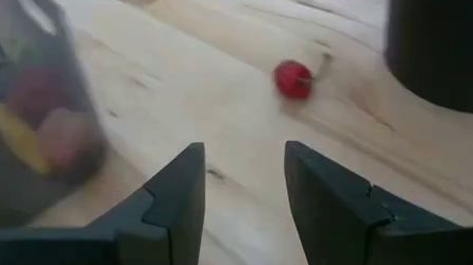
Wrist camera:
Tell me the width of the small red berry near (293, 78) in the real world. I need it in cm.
about 2.2 centimeters

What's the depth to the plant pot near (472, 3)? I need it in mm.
about 138 millimeters

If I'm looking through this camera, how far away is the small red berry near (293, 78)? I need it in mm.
about 193 millimeters

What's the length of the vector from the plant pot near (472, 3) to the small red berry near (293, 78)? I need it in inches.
about 3.4 inches

